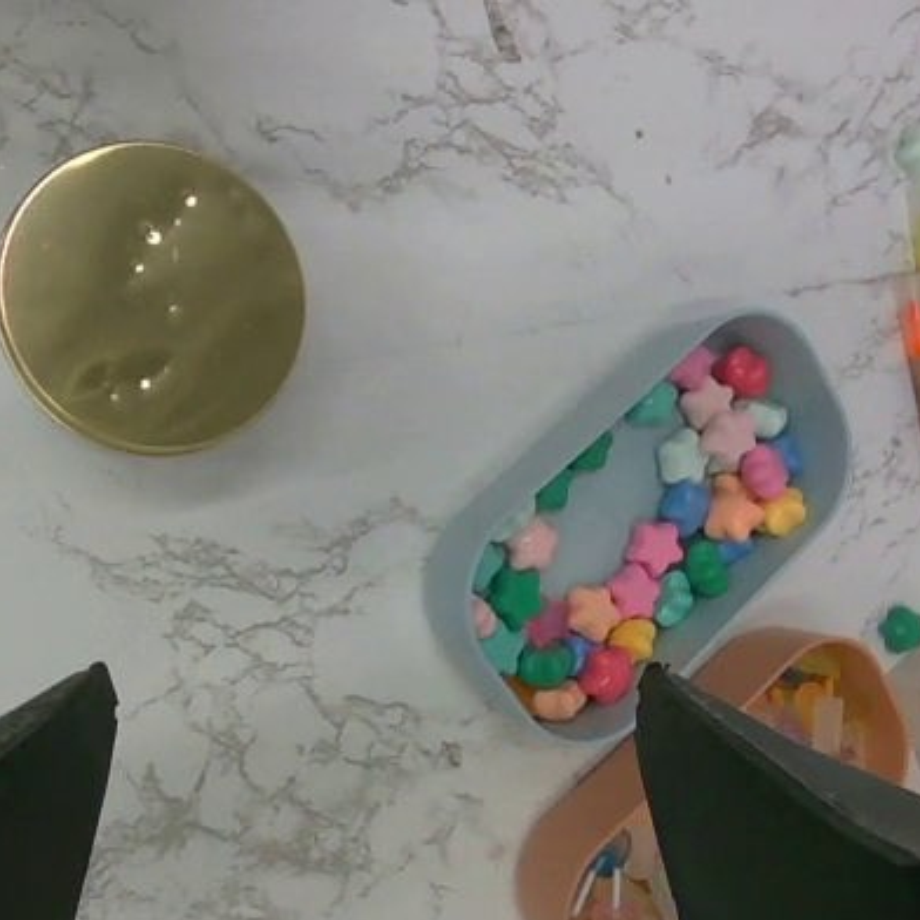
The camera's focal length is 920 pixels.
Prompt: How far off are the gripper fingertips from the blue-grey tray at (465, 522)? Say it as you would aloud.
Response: two hundred millimetres

